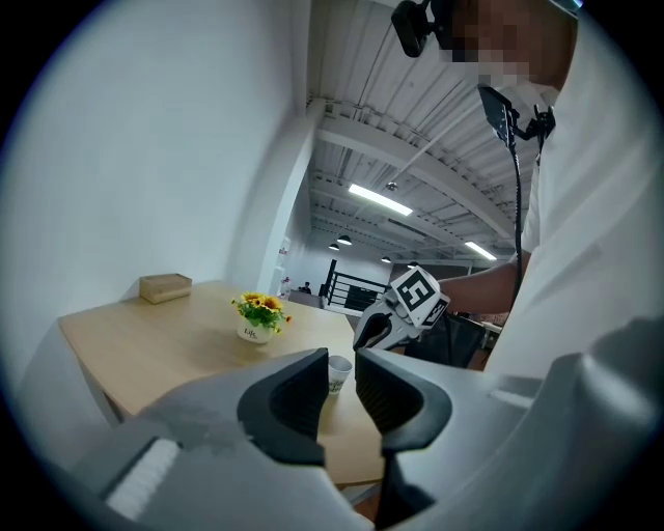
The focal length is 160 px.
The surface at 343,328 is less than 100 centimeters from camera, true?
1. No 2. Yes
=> 2
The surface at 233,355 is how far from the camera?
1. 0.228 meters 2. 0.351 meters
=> 2
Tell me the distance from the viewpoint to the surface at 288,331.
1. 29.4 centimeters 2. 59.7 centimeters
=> 2
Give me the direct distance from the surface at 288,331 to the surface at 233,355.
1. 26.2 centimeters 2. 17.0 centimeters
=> 1
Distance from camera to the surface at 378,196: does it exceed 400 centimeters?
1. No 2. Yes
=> 1
